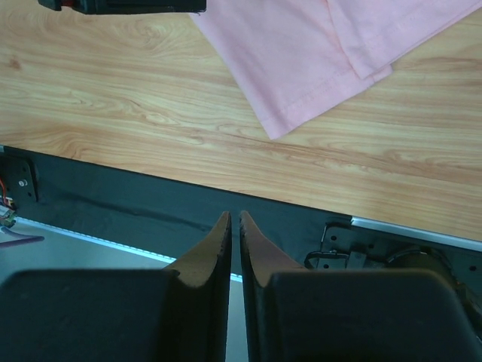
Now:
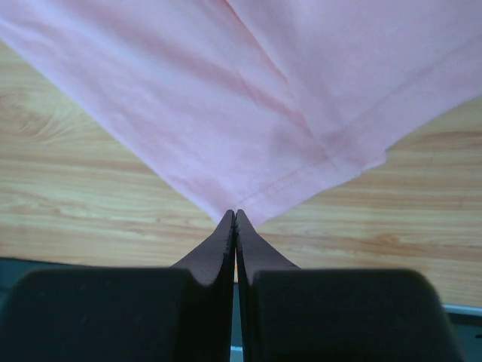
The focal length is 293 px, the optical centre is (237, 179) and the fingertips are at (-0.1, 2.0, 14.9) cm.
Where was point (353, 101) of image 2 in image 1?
[370, 24]
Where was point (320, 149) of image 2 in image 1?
[346, 61]
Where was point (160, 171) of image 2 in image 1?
[236, 78]
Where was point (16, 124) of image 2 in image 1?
[141, 40]
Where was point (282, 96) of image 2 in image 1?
[324, 20]
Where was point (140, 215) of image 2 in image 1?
[204, 122]
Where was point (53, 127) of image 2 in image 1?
[166, 44]
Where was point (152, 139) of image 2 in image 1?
[234, 49]
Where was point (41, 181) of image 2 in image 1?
[141, 88]
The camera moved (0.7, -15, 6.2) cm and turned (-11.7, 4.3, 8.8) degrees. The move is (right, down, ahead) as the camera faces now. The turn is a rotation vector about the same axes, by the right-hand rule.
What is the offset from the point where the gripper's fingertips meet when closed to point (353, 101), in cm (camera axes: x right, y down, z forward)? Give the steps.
In image 1: (370, 24)
Lens distortion: small
Corrected for the turn = (370, 24) rotated by (11.7, -4.3, -8.8) degrees = (329, -77)
Disparity in y = -77 - 101 = -178 px
Pixels from centre = -77 - 179 = -256 px
Depth = (focal length * move down - pixels from centre * move ahead) / disparity = (293 * (-15) - (-256) * 6.2) / (-178) = (-4395 - (-1587.2)) / (-178) = -2807.8 / (-178) = 15.8 cm
Right of the camera = (x - centre x) * depth / focal length = (353 - 237) * 15.8 / 293 = 6.3 cm
Down from the camera = (y - centre y) * depth / focal length = (101 - 179) * 15.8 / 293 = -4.2 cm
Offset = (right, down, depth) - fingertips = (6.3, -4.2, 15.8) - (-0.1, 2.0, 14.9) = (6.4, -6.2, 0.9) cm
Would closing now pinch that exact spot? no
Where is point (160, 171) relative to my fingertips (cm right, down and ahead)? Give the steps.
In image 1: (236, 78)
Lens distortion: small
Corrected for the turn = (236, 78) rotated by (11.7, -4.3, -8.8) degrees = (191, 8)
Disparity in y = 8 - 171 = -163 px
Pixels from centre = 8 - 179 = -171 px
Depth = (focal length * move down - pixels from centre * move ahead) / disparity = (293 * (-15) - (-171) * 6.2) / (-163) = (-4395 - (-1060.2)) / (-163) = -3334.8 / (-163) = 20.5 cm
Right of the camera = (x - centre x) * depth / focal length = (160 - 237) * 20.5 / 293 = -5.4 cm
Down from the camera = (y - centre y) * depth / focal length = (171 - 179) * 20.5 / 293 = -0.6 cm
Offset = (right, down, depth) - fingertips = (-5.4, -0.6, 20.5) - (-0.1, 2.0, 14.9) = (-5.3, -2.6, 5.6) cm
Would closing now pinch that exact spot? no
